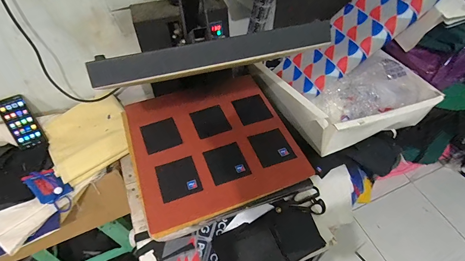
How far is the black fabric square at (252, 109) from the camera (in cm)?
76.4
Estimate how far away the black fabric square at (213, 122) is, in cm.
72.8
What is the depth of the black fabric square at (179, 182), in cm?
62.3
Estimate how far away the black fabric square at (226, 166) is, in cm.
65.2
